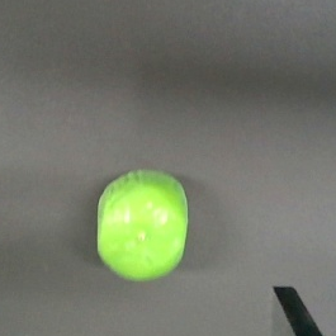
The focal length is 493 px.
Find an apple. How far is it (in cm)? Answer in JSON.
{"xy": [141, 226], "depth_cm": 32.3}
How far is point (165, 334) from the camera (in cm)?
40.2
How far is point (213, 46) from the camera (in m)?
0.390
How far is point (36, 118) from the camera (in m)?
0.394
